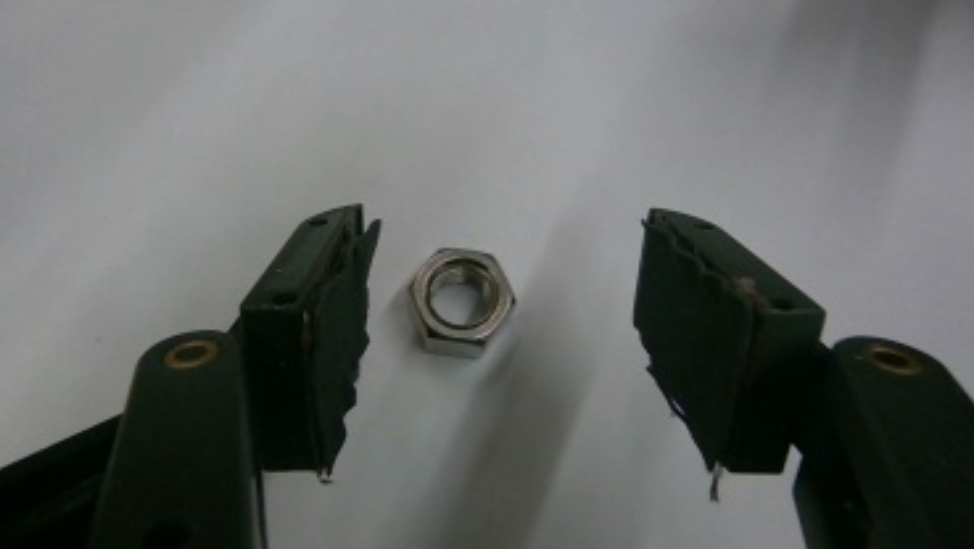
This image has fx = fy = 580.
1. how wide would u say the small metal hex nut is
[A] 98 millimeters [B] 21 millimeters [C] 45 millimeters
[B] 21 millimeters
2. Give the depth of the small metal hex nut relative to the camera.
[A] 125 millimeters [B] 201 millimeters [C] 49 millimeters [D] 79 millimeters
[A] 125 millimeters
